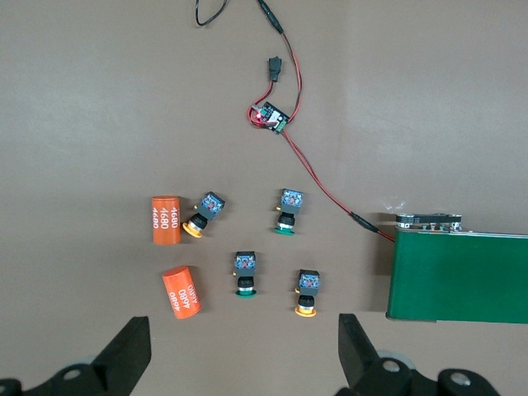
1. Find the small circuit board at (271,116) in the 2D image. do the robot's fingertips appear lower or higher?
lower
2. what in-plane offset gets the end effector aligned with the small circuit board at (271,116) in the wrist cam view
right 0.7 in and up 6.8 in
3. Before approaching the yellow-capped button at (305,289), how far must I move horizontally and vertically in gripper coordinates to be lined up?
right 3.1 in and down 5.0 in
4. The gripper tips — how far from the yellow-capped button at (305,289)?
16.5 in
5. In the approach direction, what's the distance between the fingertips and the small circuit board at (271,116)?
15.5 in
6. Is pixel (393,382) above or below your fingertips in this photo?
below
